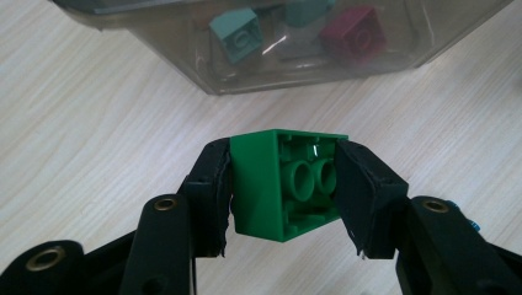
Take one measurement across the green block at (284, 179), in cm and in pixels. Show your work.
Actual size ≈ 3.5 cm
Edge pixels: (279, 241), (289, 131)
Apparent size = √((289 - 279)² + (241 - 131)²) = 110 px
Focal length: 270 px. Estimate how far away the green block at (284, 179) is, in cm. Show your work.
Depth = focal length × actual size / apparent size = 270 × 3.5 / 110 = 8.6 cm
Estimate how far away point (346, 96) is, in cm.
21.1
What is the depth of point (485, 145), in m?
0.19
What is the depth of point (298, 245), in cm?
19.3
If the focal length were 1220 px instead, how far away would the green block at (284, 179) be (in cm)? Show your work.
Depth = focal length × actual size / apparent size = 1220 × 3.5 / 110 = 38.8 cm
